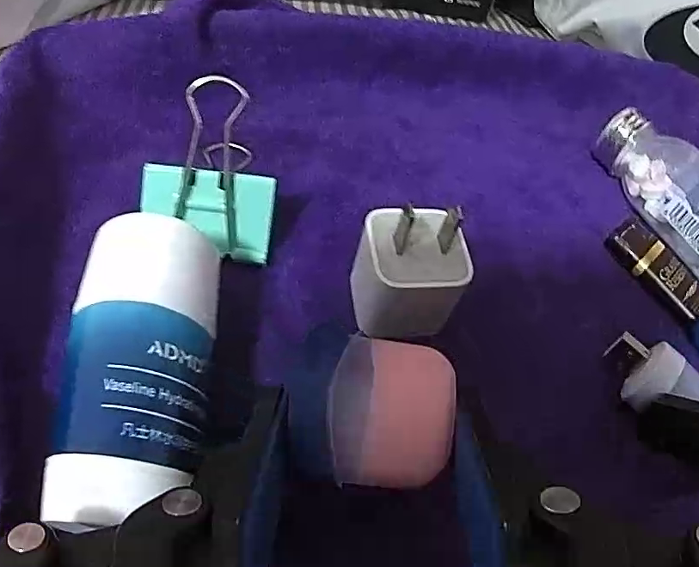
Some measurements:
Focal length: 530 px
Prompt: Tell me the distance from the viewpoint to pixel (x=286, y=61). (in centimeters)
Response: Maybe 20 cm.

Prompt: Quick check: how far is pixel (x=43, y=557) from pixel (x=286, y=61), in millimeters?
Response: I'd say 190 mm.

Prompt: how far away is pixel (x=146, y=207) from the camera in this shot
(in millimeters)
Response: Estimated at 151 mm.

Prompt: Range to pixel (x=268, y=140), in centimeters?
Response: 19 cm, roughly.

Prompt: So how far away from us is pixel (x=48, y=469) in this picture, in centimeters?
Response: Close to 9 cm.

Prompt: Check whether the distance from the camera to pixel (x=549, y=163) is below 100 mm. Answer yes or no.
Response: no

